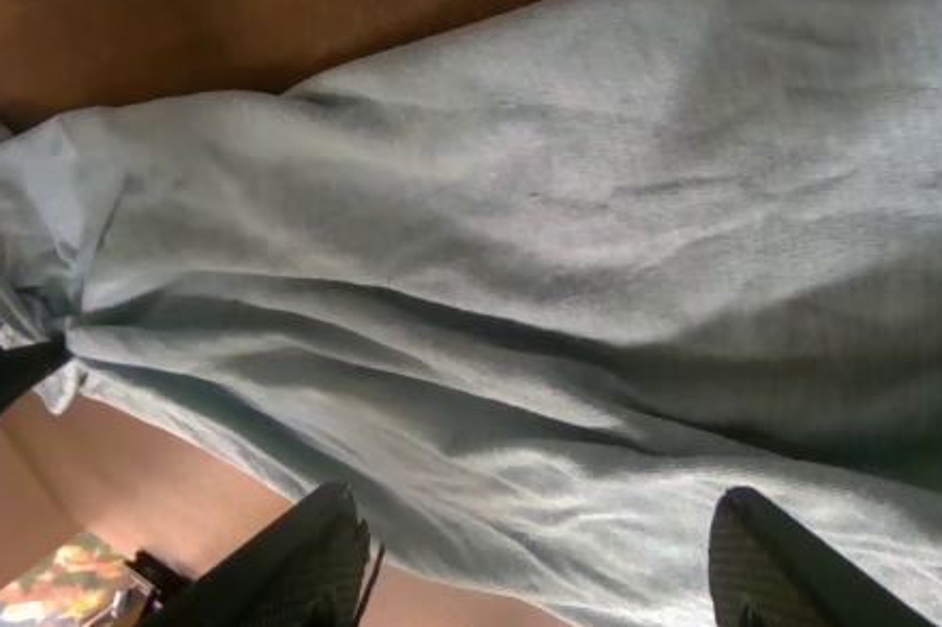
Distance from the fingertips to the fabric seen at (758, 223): 7.2 centimetres.
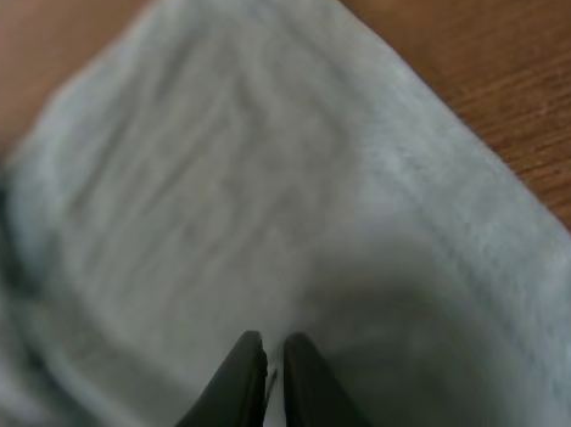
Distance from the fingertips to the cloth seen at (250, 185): 4.9 centimetres.
